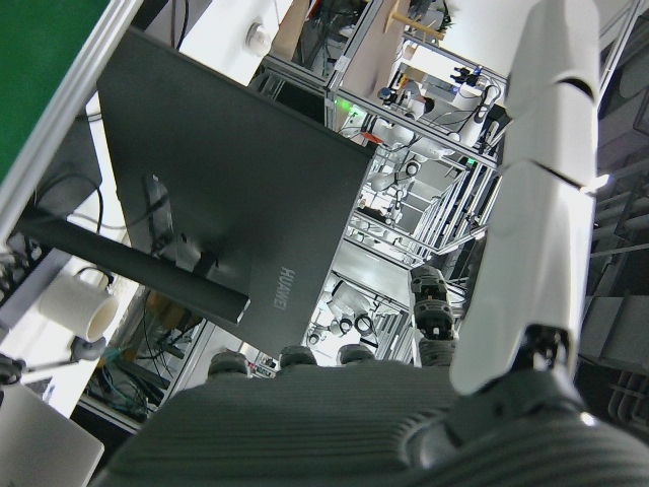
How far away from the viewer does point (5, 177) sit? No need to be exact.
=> ~21 centimeters
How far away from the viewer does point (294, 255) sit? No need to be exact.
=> ~58 centimeters
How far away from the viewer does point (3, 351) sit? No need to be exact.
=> ~76 centimeters
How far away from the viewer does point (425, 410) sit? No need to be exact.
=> ~17 centimeters
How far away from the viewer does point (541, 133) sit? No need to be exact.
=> ~17 centimeters
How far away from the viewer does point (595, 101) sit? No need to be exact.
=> ~18 centimeters
